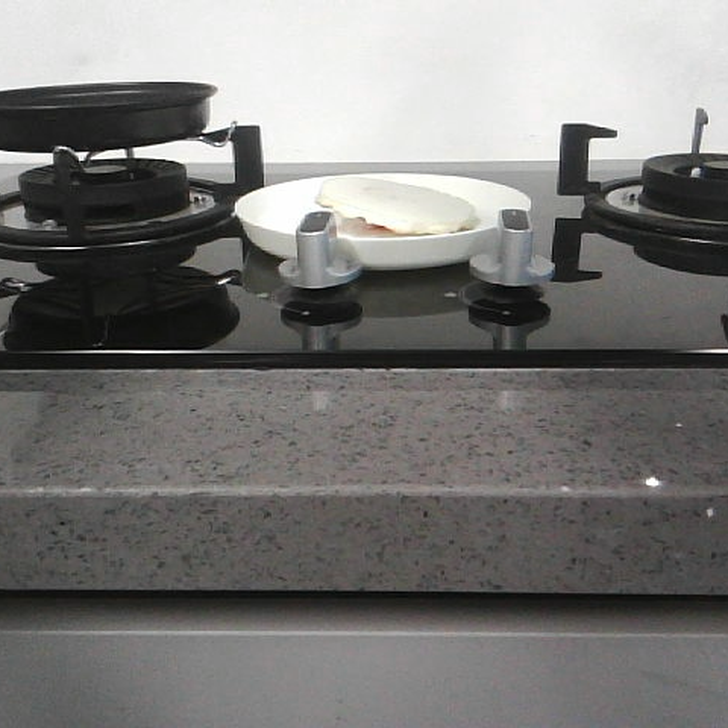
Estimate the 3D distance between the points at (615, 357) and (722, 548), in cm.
9.6
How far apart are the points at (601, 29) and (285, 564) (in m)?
0.68
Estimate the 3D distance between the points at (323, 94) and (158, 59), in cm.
17.1
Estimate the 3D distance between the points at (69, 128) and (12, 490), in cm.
27.6
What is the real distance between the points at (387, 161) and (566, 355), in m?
0.53
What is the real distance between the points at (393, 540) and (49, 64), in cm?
72.7
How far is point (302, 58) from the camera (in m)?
0.75
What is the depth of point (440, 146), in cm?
77.9
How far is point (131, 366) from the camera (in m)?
0.31
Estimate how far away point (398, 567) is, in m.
0.24
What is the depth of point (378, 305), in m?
0.40
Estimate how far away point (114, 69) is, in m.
0.76
